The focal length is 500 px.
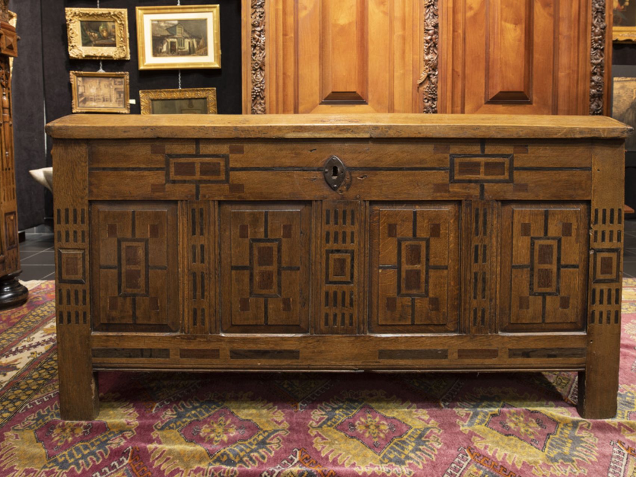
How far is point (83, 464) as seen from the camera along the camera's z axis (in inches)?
54.8

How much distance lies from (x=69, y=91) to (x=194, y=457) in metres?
4.78

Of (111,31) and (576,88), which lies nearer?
(576,88)

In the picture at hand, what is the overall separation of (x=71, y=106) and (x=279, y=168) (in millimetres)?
4479

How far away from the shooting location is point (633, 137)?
5505 mm

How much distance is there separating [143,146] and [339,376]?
1.11 m

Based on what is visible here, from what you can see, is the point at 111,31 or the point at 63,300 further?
the point at 111,31

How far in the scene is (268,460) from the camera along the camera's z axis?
141 centimetres

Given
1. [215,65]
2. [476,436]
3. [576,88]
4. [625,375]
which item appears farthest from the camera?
[215,65]

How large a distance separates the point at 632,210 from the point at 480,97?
2.32 meters

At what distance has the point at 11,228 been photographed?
9.45ft

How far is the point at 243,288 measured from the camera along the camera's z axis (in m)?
1.61

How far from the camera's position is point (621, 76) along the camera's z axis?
214 inches

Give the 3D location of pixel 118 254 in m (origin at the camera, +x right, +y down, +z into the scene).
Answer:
(-0.63, 0.05, 1.60)

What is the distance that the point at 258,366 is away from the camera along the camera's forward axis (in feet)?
5.31

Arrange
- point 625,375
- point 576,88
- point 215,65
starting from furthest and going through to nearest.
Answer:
point 215,65 > point 576,88 > point 625,375

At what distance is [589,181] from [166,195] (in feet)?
4.31

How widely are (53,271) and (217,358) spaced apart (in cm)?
281

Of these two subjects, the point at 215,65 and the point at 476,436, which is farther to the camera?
the point at 215,65

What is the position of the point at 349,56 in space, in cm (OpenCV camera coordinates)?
(21, -121, 331)

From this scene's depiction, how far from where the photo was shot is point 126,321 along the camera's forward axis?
1612 mm

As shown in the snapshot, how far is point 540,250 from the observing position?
157cm

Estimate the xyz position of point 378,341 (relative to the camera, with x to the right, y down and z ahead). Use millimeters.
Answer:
(195, 330, 1605)
